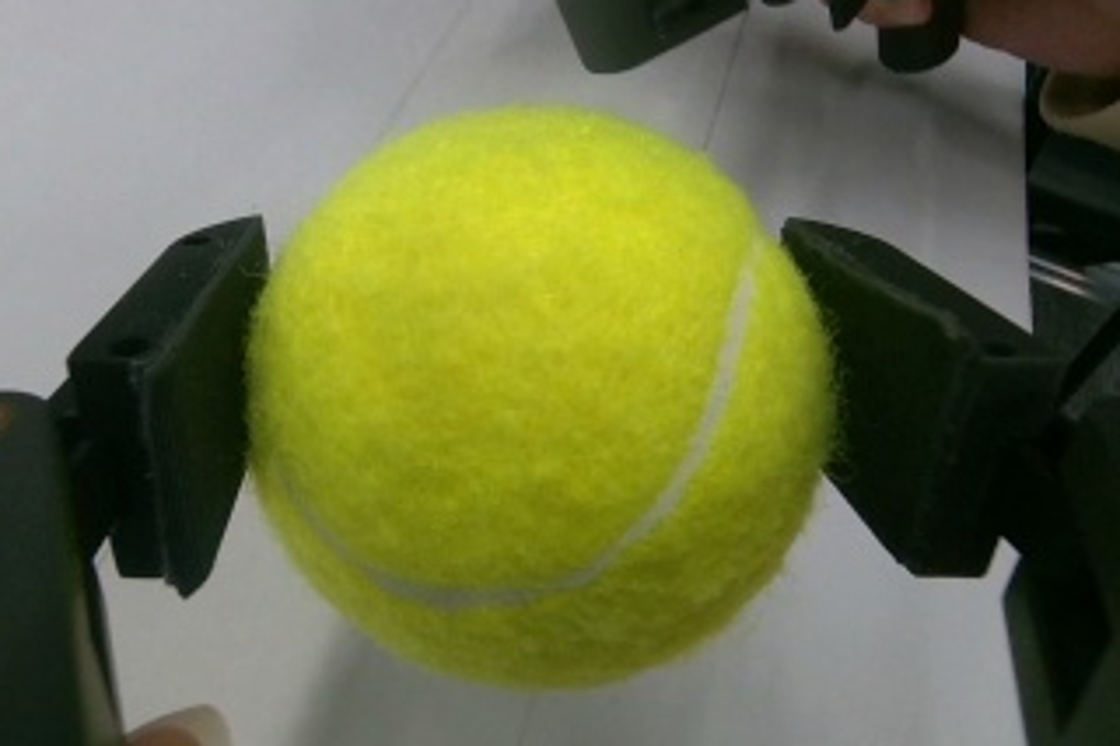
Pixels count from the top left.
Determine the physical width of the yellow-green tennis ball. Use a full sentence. The span of the yellow-green tennis ball from edge to edge is 2.6 inches.
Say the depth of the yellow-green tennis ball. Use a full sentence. The depth of the yellow-green tennis ball is 3.0 inches.
